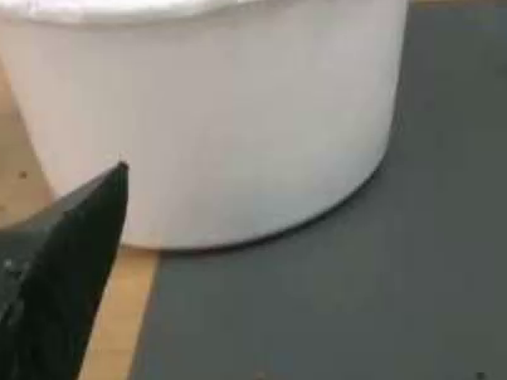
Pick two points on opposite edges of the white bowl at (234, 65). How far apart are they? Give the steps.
Actual span ≈ 17.1 cm
Edges: (15, 94), (402, 44)
Apparent span = √((402 - 15)² + (94 - 44)²) = 390 px
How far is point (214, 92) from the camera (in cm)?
23.2
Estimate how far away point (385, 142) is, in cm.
31.4
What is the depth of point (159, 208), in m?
0.256
